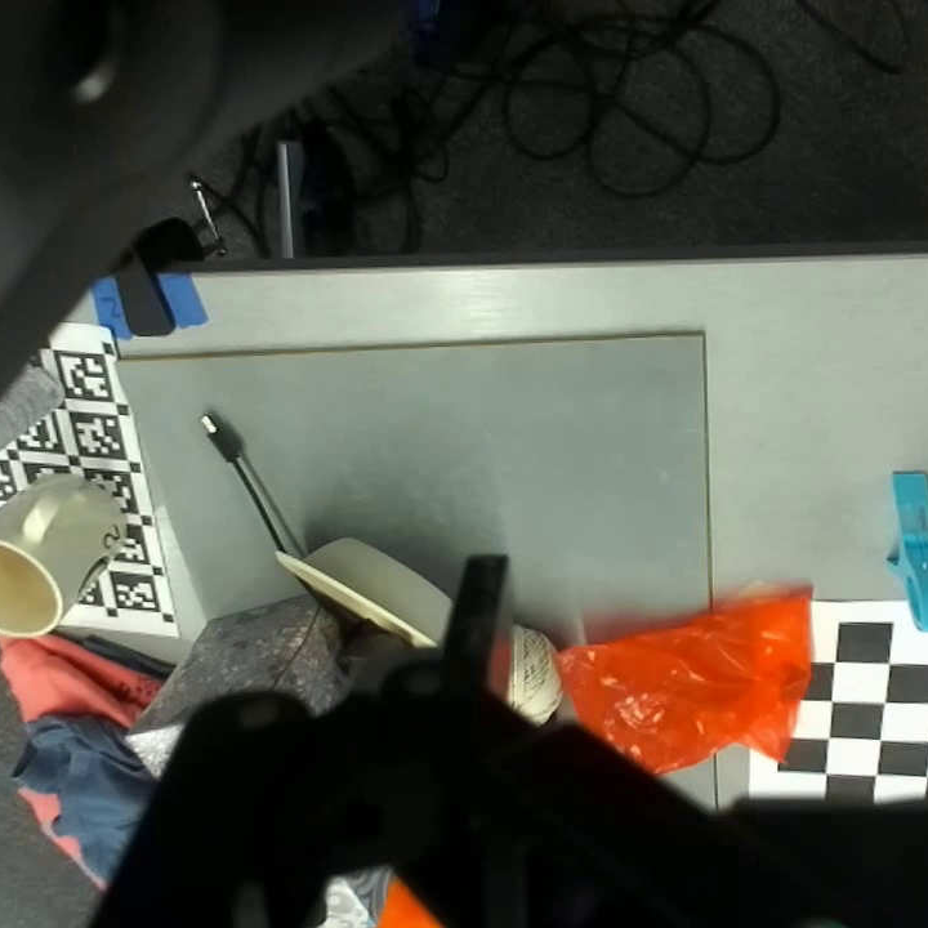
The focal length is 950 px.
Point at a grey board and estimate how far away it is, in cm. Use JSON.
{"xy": [518, 449], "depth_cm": 67.9}
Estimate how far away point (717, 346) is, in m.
0.62
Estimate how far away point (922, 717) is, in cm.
74.7
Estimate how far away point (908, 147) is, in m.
1.27
